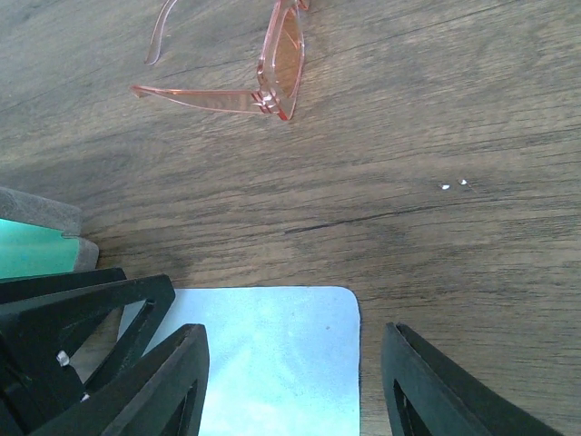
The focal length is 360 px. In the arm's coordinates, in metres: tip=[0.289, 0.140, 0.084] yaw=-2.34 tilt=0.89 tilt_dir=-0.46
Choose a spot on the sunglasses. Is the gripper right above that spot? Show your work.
Sunglasses: at (273, 74)
Going straight down, the gripper lands at: (352, 354)
Error right in the image ≈ -0.025 m
Error up in the image ≈ 0.137 m
Image right, in the arm's axes = (cos(yaw), sin(yaw)) = (cos(-2.34), sin(-2.34)) = (-0.696, -0.718)
Image up, in the arm's axes = (-sin(yaw), cos(yaw)) = (0.718, -0.696)
Move = error right × image right + error up × image up = -0.025 × (-0.696, -0.718) + 0.137 × (0.718, -0.696) = (0.116, -0.077) m
Goal = tip + move = (0.289, 0.140) + (0.116, -0.077) = (0.405, 0.063) m
Length of the move = √(0.116² + (-0.077)²) = 0.139 m
Lined up (within 0.02 m)? 0.139 ≥ 0.02, so no
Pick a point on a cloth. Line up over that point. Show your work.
Cloth: at (273, 364)
Going straight down, the gripper lands at: (352, 354)
Error right in the image ≈ -0.038 m
Error up in the image ≈ -0.004 m
Image right, in the arm's axes = (cos(yaw), sin(yaw)) = (cos(-2.34), sin(-2.34)) = (-0.696, -0.718)
Image up, in the arm's axes = (-sin(yaw), cos(yaw)) = (0.718, -0.696)
Move = error right × image right + error up × image up = -0.038 × (-0.696, -0.718) + (-0.004) × (0.718, -0.696) = (0.024, 0.030) m
Goal = tip + move = (0.289, 0.140) + (0.024, 0.030) = (0.313, 0.170) m
Length of the move = √(0.024² + 0.030²) = 0.038 m
Lined up before the move (within 0.02 m)? 0.038 ≥ 0.02, so no
